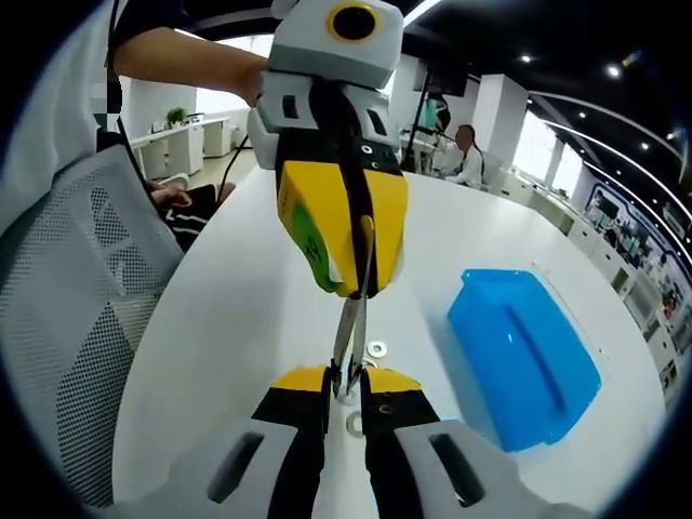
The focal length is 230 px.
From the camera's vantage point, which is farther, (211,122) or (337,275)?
(211,122)

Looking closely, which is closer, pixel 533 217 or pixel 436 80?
pixel 533 217

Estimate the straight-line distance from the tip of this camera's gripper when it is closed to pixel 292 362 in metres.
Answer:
0.052

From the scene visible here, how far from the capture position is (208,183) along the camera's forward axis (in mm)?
2290

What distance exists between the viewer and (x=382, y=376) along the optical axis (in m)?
0.093

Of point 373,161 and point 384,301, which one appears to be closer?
point 373,161

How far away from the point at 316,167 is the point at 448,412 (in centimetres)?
17.7

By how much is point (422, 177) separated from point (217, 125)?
3850 mm

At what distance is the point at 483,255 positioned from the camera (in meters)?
0.326

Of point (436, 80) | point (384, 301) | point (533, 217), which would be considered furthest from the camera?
point (436, 80)

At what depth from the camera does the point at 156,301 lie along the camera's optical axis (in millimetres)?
179

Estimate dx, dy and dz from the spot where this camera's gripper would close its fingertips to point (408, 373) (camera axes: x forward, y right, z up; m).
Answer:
(0.032, 0.042, -0.022)

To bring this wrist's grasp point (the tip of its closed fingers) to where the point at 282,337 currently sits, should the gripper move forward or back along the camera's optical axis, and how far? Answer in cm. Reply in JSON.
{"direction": "forward", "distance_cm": 4.1}

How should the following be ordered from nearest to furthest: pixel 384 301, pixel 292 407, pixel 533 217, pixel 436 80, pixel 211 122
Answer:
1. pixel 292 407
2. pixel 384 301
3. pixel 533 217
4. pixel 436 80
5. pixel 211 122

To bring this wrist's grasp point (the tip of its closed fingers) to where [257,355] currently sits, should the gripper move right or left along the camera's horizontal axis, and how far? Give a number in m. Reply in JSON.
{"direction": "left", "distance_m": 0.070}

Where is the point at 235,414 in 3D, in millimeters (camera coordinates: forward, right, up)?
(110, -72, -96)

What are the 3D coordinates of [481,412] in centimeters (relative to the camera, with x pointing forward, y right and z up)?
(12.9, 10.6, -11.7)

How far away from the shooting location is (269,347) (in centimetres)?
15.7

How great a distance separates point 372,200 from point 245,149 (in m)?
4.758

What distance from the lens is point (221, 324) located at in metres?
0.162

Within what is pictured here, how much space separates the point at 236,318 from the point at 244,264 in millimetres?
72

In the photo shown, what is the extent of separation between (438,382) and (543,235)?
2.294ft

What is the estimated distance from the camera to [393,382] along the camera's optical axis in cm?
8.9

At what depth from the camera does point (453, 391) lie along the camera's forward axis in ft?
0.477

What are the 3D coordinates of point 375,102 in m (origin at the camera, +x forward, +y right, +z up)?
(0.114, 0.017, 0.100)

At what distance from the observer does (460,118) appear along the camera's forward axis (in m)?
3.384

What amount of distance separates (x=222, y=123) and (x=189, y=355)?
4143 millimetres
